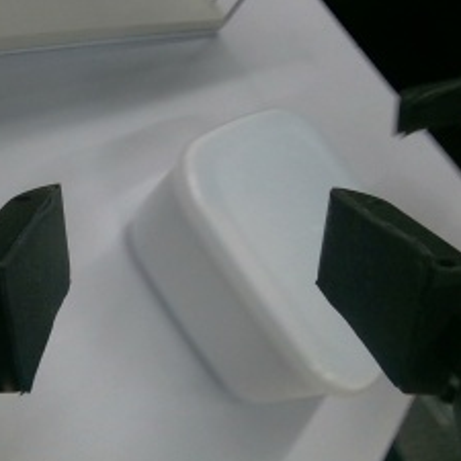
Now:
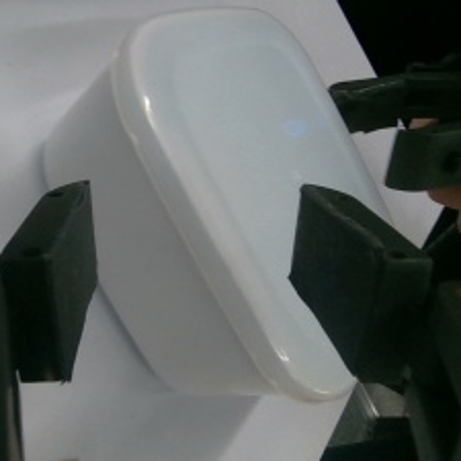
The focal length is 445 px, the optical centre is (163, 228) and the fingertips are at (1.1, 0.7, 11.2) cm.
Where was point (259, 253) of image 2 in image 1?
[282, 279]
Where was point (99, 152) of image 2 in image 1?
[164, 222]
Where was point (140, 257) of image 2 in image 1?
[201, 294]
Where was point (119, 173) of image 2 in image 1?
[177, 235]
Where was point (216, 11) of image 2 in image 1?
[253, 115]
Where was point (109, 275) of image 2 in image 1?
[180, 305]
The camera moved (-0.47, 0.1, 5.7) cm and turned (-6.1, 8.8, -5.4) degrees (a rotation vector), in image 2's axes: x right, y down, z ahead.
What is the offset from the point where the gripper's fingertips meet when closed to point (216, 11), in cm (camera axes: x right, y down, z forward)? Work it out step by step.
In image 1: (253, 115)
Lens distortion: small
Without the rotation = (253, 115) rotated by (6.1, -8.8, 5.4) degrees = (198, 72)
Parallax in y = 72 - 11 = 61 px
Pixels from centre = 72 - 228 = -156 px
Depth = (focal length · move down - pixels from centre · move ahead) / parallax = (445 · 0.1 - (-156) · 5.7) / 61 = (44.5 - (-889.2)) / 61 = 933.7 / 61 = 15.3 cm
Right of the camera = (x - centre x) · depth / focal length = (216 - 163) · 15.3 / 445 = 1.8 cm
Down from the camera = (y - centre y) · depth / focal length = (11 - 228) · 15.3 / 445 = -7.5 cm
Offset = (right, down, depth) - fingertips = (1.8, -7.5, 15.3) - (1.1, 0.7, 11.2) = (0.7, -8.2, 4.1) cm
If I closed now, would that point be between the fingertips? no
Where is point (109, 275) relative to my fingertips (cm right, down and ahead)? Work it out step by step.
In image 1: (180, 305)
Lens distortion: too large to triangulate
Depth ≈ 15.3 cm
Right of the camera = (x - centre x) · depth / focal length = (109 - 163) · 15.3 / 445 = -1.9 cm
Down from the camera = (y - centre y) · depth / focal length = (275 - 228) · 15.3 / 445 = 1.6 cm
Offset = (right, down, depth) - fingertips = (-1.9, 1.6, 15.3) - (1.1, 0.7, 11.2) = (-3.0, 0.9, 4.1) cm
If I closed now, would that point be between the fingertips? no
